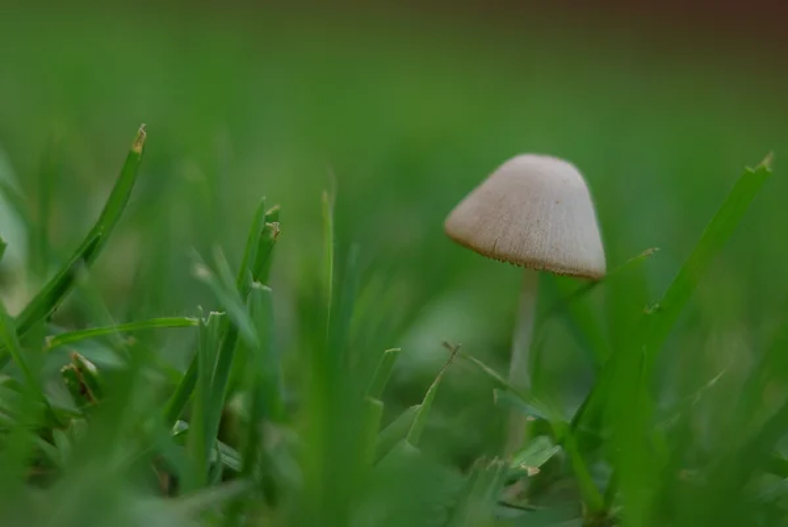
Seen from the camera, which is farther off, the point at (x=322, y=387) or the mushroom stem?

the mushroom stem

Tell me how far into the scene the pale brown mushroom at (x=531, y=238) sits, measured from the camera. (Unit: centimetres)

17cm

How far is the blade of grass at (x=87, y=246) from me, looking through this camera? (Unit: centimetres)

16cm

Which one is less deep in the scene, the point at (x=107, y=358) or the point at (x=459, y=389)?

the point at (x=107, y=358)

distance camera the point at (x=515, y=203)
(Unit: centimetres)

17cm

